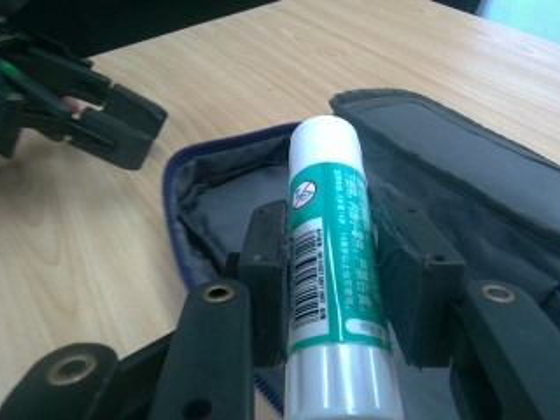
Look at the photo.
**Which lies at the greater depth: the surface at (x=454, y=123) or the surface at (x=296, y=251)?**
The surface at (x=454, y=123)

**What distance is the glue stick at (x=329, y=237) from the camera at?**
8.9 centimeters

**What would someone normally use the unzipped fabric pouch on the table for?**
Storing and carrying small items.

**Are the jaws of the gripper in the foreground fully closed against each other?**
No, they are held apart, with one jaw on each side of the tube.

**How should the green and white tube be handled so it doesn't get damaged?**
Hold it firmly around the middle without squeezing so hard that the plastic tube gets crushed.

**Along the viewing direction, how far away is the surface at (x=135, y=167)?**
23.3 centimeters

